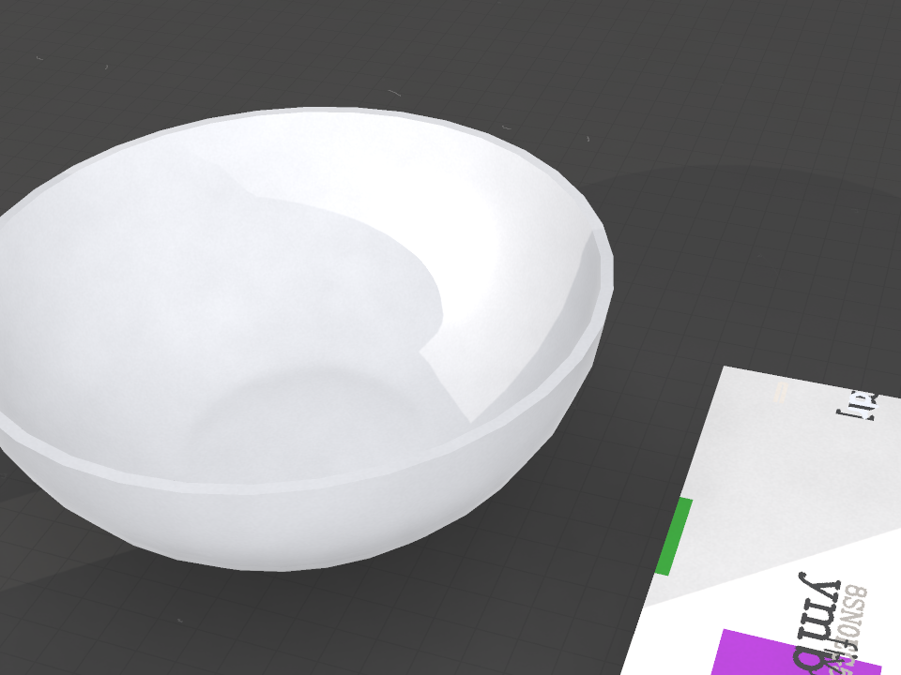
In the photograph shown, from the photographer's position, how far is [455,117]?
53.0 cm

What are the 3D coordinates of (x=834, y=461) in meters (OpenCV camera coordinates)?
(0.088, 0.028, 0.338)

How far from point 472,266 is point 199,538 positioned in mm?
133

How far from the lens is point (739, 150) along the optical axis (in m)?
0.51

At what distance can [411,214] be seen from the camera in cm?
41.7

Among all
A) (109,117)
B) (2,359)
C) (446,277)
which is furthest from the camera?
(109,117)

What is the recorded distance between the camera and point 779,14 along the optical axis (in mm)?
587

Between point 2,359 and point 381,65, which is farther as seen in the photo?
point 381,65

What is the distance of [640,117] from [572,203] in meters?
0.16

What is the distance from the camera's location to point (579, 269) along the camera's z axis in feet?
1.22

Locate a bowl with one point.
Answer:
(294,331)

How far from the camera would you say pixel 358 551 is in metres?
0.32

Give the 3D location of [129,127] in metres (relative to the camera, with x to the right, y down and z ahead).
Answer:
(-0.115, -0.076, 0.532)

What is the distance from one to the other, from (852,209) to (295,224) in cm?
18.1

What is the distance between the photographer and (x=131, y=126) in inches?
20.98

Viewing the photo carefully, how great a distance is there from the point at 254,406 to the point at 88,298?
0.05 m

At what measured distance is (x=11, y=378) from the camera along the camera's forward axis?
1.185 ft

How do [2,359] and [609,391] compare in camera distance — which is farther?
[609,391]
